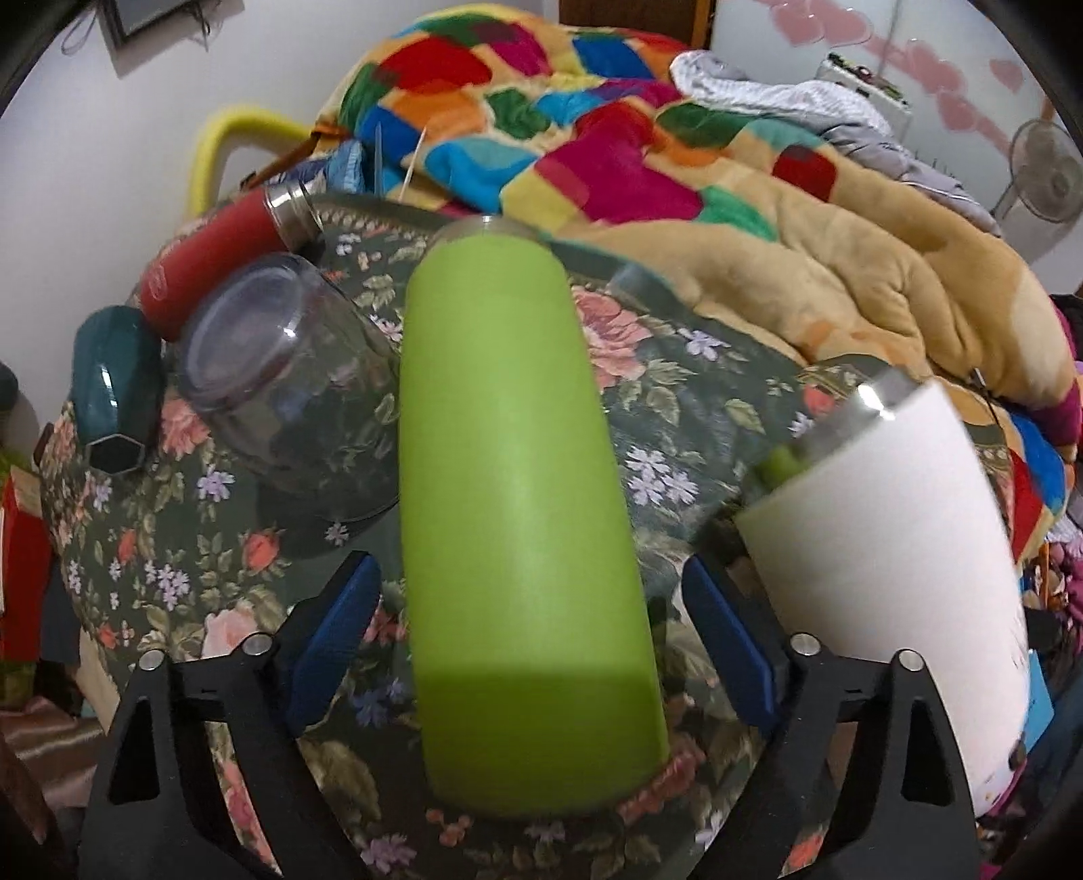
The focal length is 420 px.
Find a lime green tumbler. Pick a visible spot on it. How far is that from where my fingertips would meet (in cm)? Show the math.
Where the fingertips would meet: pixel (531, 563), depth ≈ 12.9 cm
Lime green tumbler: pixel (521, 508), depth ≈ 8.7 cm
Ahead = object depth - fingertip depth = 8.7 - 12.9 = -4.2 cm
Right of the fingertips ≈ -0.2 cm
Down from the fingertips ≈ -2.4 cm
Distance = √(ahead² + right² + down²) = √((-4.2)² + (-0.2)² + (-2.4)²) = 4.8 cm
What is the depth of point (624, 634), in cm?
8.2
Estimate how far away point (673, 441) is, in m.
0.152
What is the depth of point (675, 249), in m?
0.294
